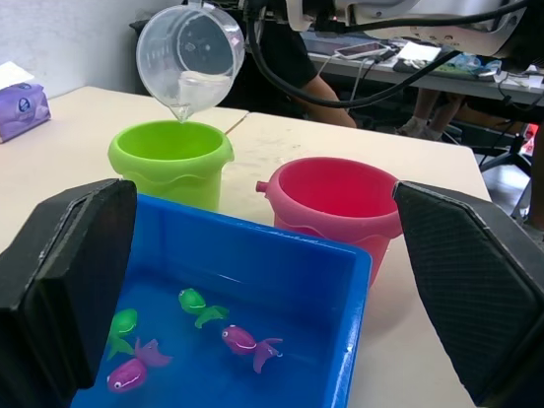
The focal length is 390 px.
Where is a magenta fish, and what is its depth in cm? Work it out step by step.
Location: (128, 375)
Edge pixels: (109, 389), (157, 348)
Apparent size = sqrt((157 - 109)^2 + (389 - 348)^2) = 63 px
Actual size: about 3.8 cm
Distance = focal length * actual size / apparent size = 390 * 3.8 / 63 = 23.5 cm
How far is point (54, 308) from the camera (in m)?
0.06
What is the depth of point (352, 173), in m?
0.35
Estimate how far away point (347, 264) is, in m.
0.25
